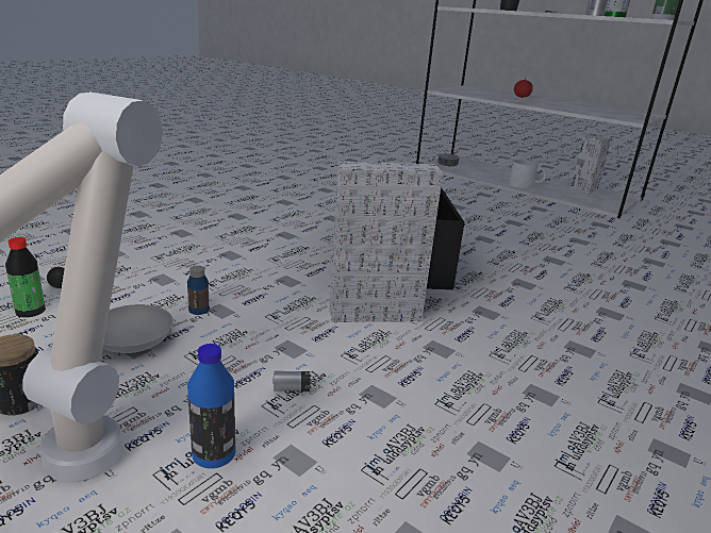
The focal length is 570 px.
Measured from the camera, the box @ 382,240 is 111.0 cm away.
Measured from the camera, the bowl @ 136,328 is 108.6 cm away.
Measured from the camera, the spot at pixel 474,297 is 132.5 cm away.
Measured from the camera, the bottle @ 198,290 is 113.5 cm away.
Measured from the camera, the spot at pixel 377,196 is 107.0 cm away.
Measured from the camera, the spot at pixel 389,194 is 107.1 cm away.
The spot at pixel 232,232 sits 157.8 cm from the camera.
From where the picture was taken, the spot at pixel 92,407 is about 71.7 cm away.
